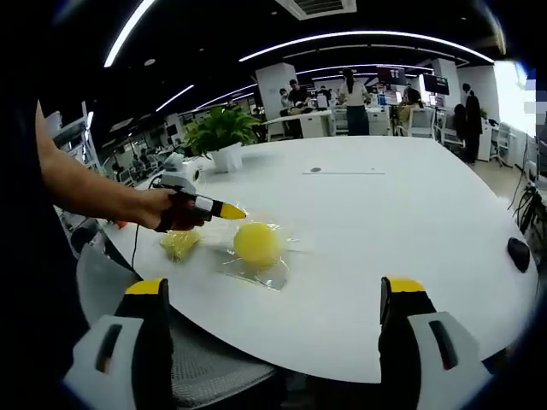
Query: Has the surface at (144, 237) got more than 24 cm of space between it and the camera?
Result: Yes.
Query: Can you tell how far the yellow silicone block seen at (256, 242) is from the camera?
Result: Approximately 30.2 cm.
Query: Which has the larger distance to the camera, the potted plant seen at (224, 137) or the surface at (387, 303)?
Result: The potted plant seen at (224, 137).
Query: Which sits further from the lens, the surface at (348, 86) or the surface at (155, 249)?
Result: The surface at (348, 86).
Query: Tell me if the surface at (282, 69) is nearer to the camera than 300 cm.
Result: No.
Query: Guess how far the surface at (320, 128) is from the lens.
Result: Approximately 283.4 cm.
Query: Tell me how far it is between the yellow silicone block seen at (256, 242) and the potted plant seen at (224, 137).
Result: Approximately 62.1 cm.
